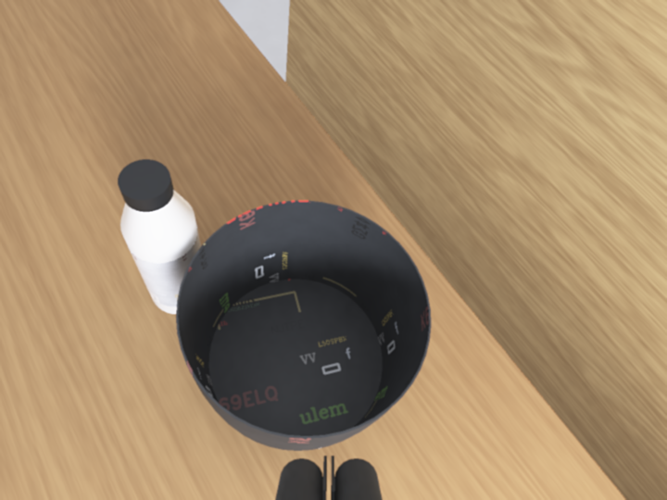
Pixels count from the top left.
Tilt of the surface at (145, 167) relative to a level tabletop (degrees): 0
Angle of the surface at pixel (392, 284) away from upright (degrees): 4
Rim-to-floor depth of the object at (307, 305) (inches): 4.2
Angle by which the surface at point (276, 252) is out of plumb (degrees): 6
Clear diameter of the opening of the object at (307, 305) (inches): 6.2
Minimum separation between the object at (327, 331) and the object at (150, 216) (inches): 0.5
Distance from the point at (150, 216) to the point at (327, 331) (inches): 7.1
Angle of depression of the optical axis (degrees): 60
